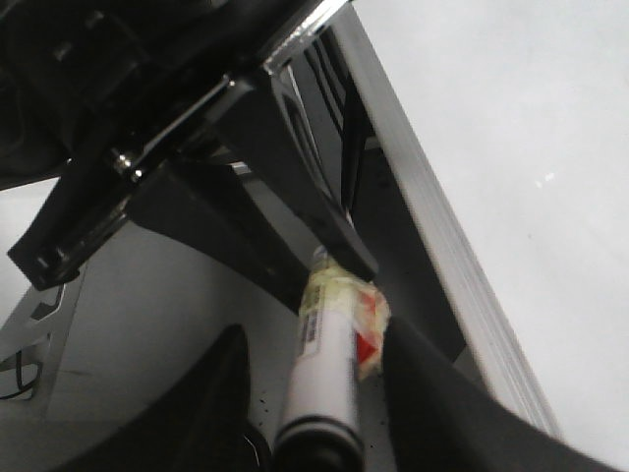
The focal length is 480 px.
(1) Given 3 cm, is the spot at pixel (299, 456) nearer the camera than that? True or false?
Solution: false
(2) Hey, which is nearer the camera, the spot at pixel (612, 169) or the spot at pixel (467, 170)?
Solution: spot at pixel (612, 169)
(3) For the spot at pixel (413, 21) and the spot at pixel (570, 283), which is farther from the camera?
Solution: spot at pixel (413, 21)
